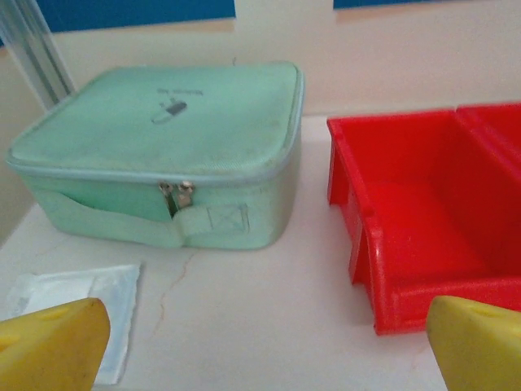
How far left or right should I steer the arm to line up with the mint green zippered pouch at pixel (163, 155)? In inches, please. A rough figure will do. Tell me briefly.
Looks like 3 in left.
